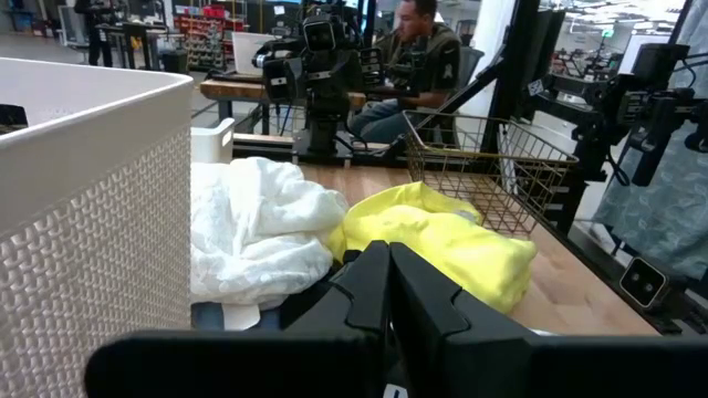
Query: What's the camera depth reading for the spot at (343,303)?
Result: 6.8 cm
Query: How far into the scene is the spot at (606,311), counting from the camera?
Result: 39.9 cm
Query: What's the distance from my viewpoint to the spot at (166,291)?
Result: 20.9 cm
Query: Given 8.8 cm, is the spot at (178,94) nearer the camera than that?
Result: no
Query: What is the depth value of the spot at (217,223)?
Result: 36.9 cm
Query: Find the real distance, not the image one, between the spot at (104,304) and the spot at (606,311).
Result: 46.8 cm
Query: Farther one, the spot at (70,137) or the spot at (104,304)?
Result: the spot at (104,304)
